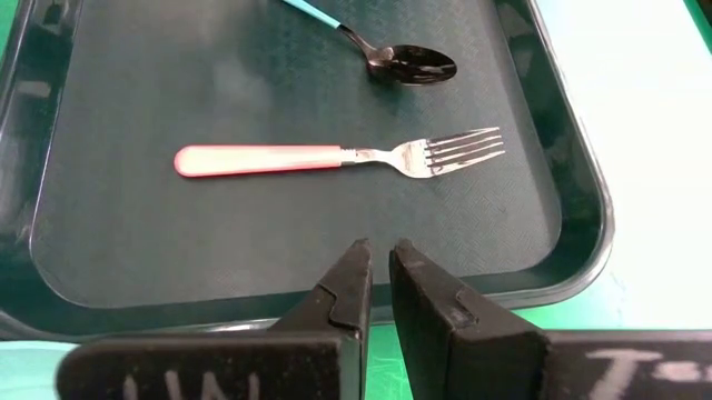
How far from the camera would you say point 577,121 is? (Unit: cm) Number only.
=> 24.1
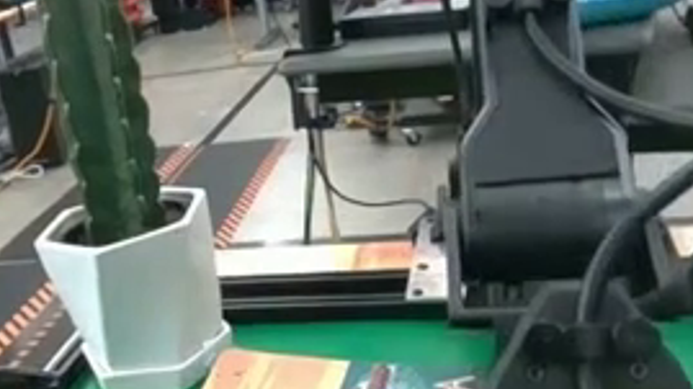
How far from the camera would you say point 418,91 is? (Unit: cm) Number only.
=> 108.1
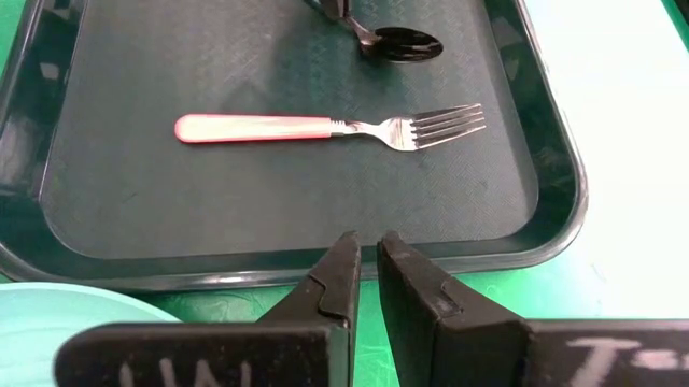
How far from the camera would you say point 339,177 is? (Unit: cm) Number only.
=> 22.5
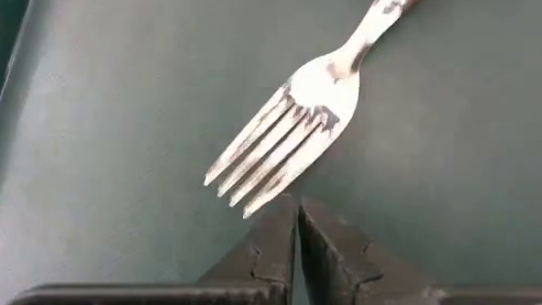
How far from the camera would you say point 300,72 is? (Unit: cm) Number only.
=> 13.3
